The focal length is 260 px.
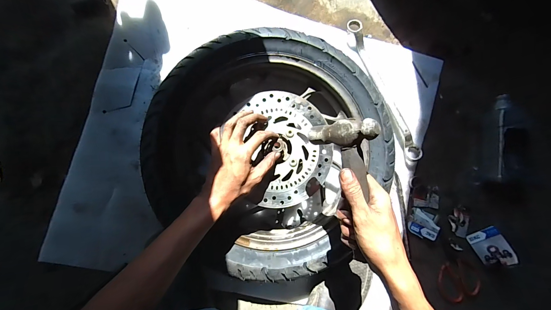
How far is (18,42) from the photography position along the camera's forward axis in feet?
1.73

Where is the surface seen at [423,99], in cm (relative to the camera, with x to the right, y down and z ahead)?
(36.0, -13.5, 62.0)

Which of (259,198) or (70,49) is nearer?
(259,198)

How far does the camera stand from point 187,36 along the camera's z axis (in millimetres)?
569

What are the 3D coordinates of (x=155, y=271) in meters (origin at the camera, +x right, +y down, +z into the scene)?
(-0.155, 0.150, 0.329)

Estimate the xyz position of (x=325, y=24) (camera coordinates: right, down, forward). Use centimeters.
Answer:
(12.0, -31.4, 61.6)

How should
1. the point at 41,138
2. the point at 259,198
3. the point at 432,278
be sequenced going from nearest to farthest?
the point at 259,198 < the point at 41,138 < the point at 432,278

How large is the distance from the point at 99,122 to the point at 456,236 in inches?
33.57

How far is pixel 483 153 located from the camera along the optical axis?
2.035ft

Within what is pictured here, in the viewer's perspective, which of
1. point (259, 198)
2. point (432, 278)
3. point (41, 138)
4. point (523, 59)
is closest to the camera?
point (259, 198)

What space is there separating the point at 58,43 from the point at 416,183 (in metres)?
0.86

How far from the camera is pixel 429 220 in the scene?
610 mm

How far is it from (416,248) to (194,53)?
2.132 feet

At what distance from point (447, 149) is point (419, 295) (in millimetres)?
466

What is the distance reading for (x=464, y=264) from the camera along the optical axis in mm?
613

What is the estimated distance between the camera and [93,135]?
531 mm

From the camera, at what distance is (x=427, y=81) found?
0.62 m

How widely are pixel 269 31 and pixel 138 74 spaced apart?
30.0cm

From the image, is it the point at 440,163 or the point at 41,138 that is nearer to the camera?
the point at 41,138

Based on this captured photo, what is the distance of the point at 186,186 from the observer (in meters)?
0.49

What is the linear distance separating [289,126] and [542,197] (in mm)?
944

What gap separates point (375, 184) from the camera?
1.159 ft

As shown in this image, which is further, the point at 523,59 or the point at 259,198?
the point at 523,59
